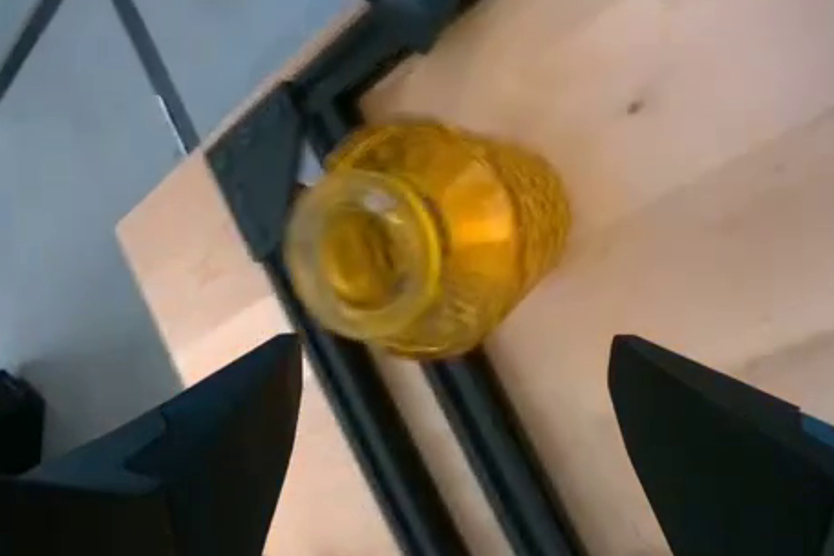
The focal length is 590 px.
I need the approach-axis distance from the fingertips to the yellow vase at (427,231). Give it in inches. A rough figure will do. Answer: 2in
